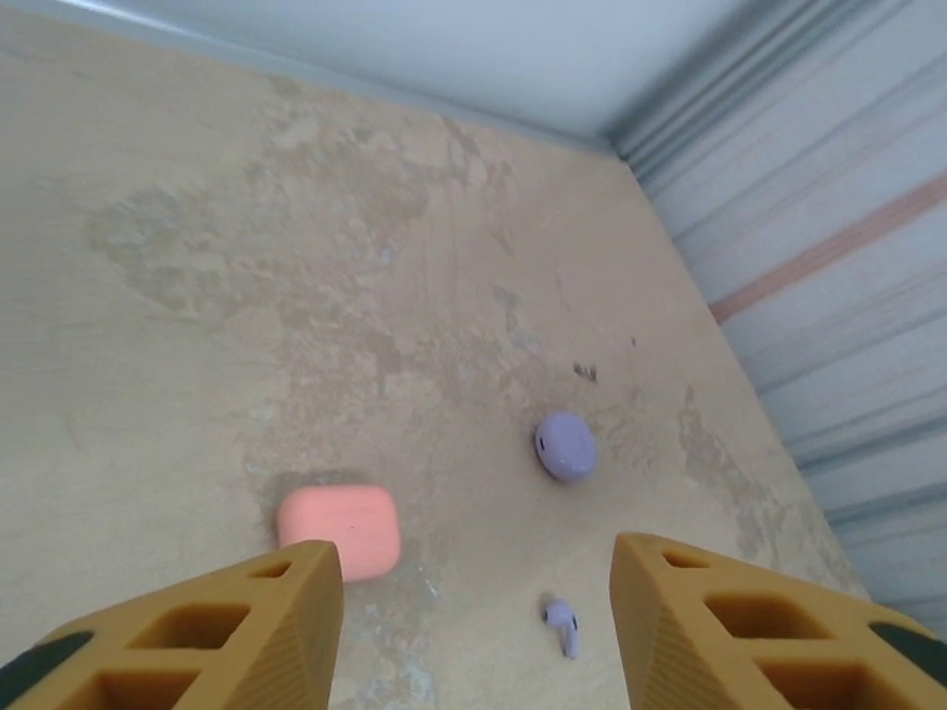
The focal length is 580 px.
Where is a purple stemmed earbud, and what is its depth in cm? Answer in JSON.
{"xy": [563, 627], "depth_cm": 35.1}
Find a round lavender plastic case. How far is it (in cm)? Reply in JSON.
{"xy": [567, 444], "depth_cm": 40.1}
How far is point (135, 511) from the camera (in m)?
0.24
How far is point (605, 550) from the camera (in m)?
0.41
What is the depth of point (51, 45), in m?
0.31
